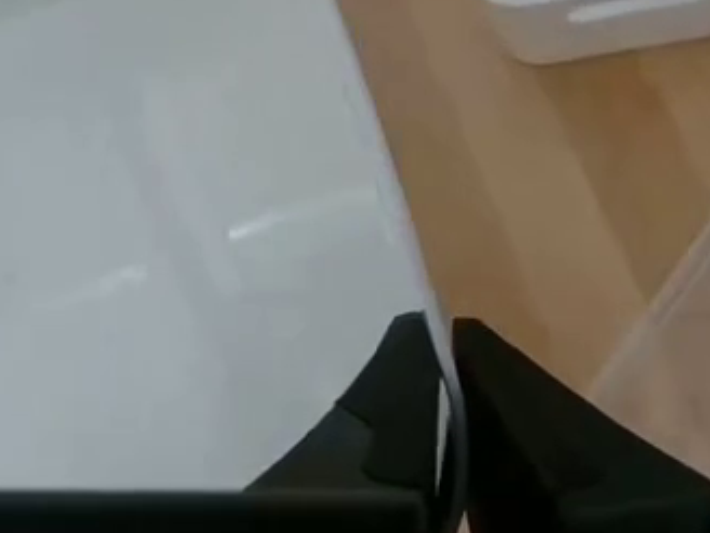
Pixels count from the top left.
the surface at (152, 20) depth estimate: 0.229 metres.
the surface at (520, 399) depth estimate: 0.078 metres.
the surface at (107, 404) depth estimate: 0.221 metres.
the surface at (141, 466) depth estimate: 0.216 metres.
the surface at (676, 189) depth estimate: 0.328 metres.
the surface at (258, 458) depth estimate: 0.208 metres.
